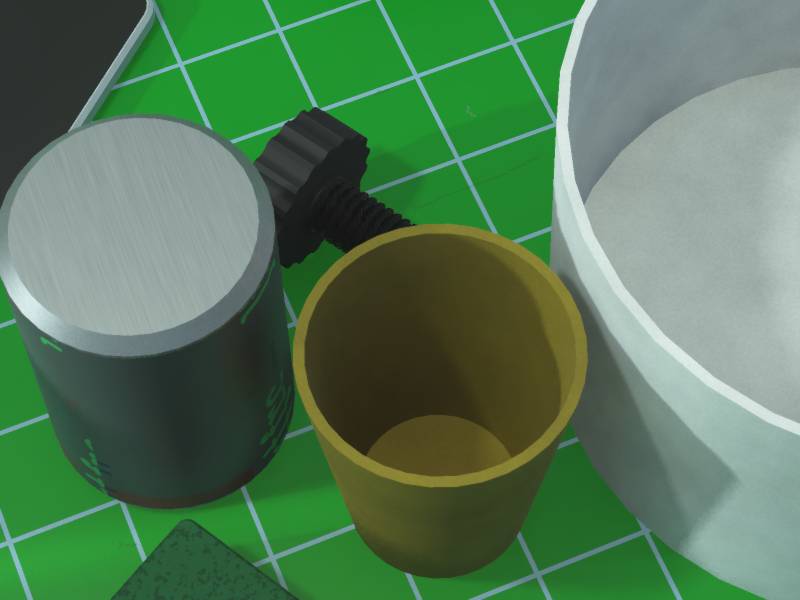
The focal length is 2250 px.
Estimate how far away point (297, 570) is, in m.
0.662
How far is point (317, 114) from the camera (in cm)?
68.9
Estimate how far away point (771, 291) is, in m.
0.699
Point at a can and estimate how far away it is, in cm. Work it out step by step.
Pixel: (151, 307)
Opposite edges: (18, 327), (283, 296)
Apparent size = sqrt((283 - 18)^2 + (327 - 296)^2) = 267 px
True size: about 7.2 cm
Distance = focal length * true size / apparent size = 2250 * 7.2 / 267 = 60.7 cm
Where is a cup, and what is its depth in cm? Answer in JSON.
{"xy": [439, 389], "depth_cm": 66.9}
